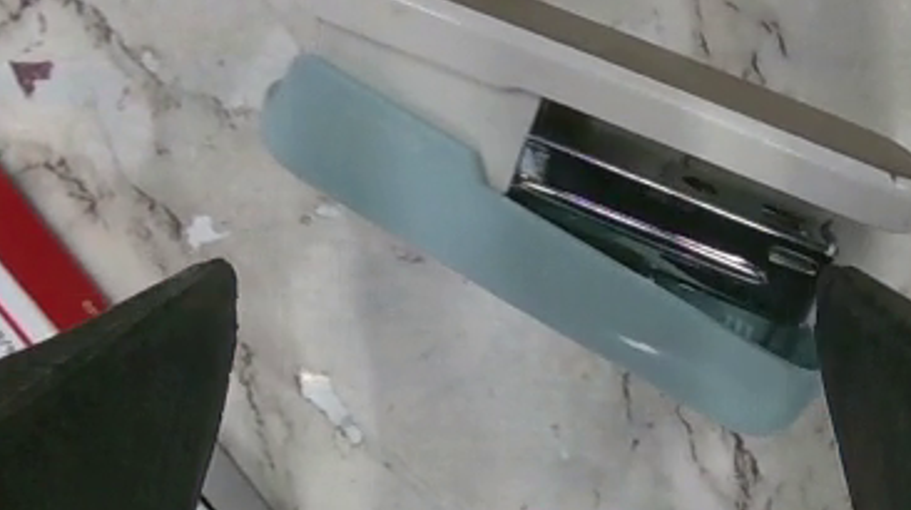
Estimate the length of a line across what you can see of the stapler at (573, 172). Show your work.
True span ≈ 4.8 cm
Endpoints: (508, 303), (639, 40)
Span in the image = √((639 - 508)² + (303 - 40)²) = 294 px
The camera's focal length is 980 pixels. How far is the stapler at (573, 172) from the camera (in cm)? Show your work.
Depth = focal length × true span / span in the image = 980 × 4.8 / 294 = 16.0 cm
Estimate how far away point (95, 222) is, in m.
0.20
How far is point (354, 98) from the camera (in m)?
0.15
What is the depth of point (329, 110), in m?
0.16
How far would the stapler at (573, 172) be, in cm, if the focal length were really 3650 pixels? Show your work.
Depth = focal length × true span / span in the image = 3650 × 4.8 / 294 = 59.6 cm
